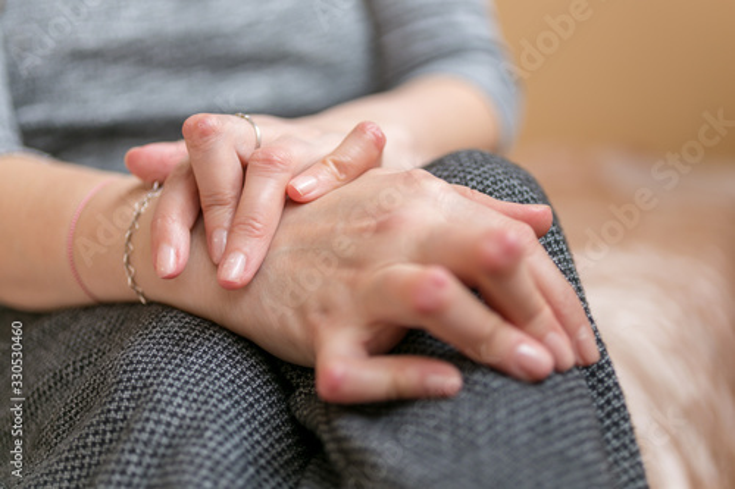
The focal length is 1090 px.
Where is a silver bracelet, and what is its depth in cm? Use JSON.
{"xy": [130, 241], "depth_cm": 48.3}
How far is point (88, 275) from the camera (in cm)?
49.3
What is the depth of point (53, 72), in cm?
60.8
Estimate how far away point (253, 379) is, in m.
0.428
